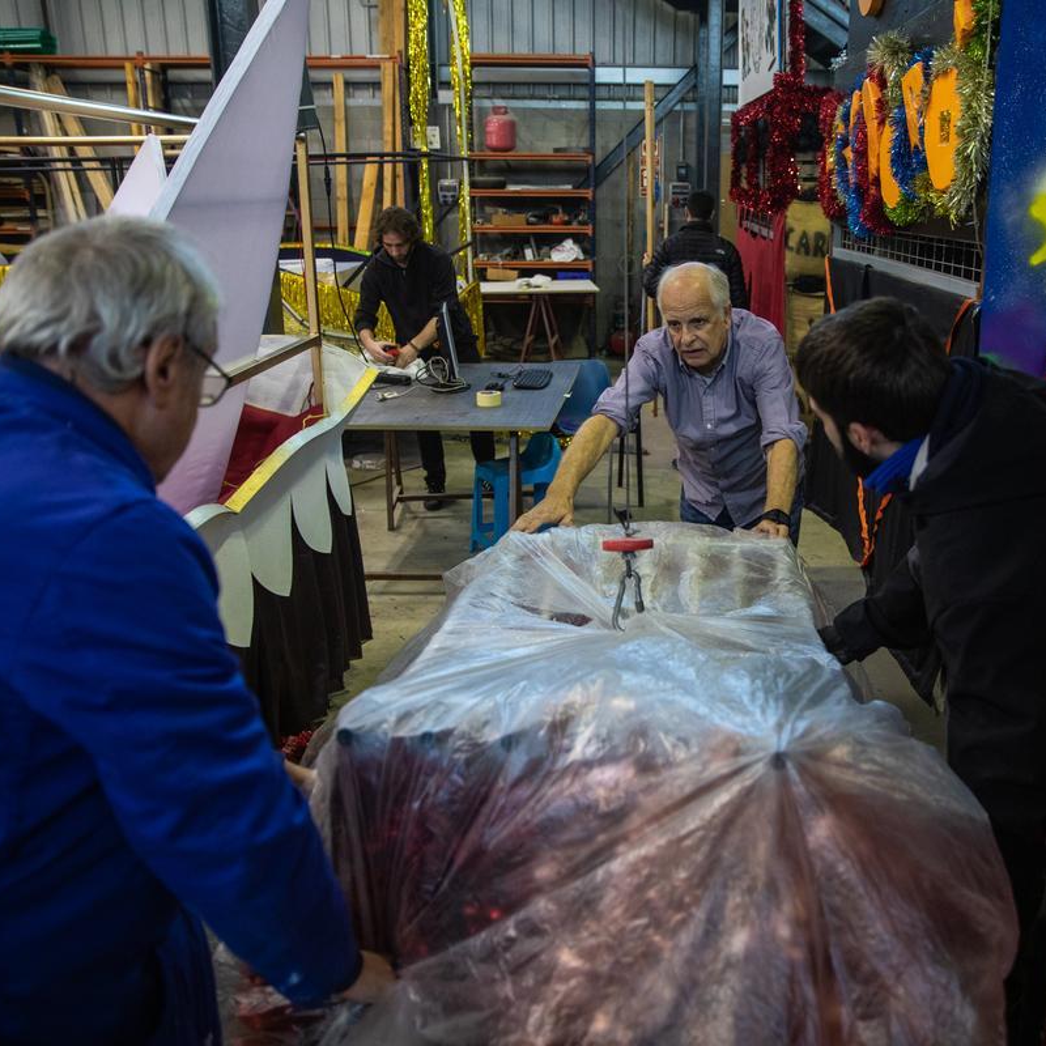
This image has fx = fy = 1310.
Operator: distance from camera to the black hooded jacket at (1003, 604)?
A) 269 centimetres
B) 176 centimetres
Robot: B
